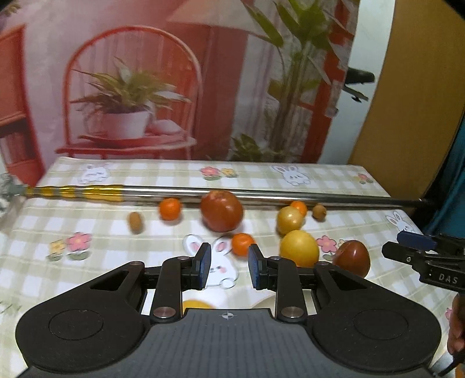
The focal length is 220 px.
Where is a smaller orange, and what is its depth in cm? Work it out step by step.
Position in the image: (170, 208)
Edges: (158, 209), (181, 209)
Size in pixels = 181 - 158 = 23 px
Actual size ≈ 3.5 cm
Distance = focal length * actual size / size in pixels = 220 * 3.5 / 23 = 33.5 cm
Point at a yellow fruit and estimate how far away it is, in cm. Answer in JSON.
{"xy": [299, 247], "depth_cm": 27.1}
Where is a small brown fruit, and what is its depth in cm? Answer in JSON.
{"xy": [134, 219], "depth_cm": 29.9}
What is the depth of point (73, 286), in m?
0.212
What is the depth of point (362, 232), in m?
0.373
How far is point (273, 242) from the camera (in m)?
0.332
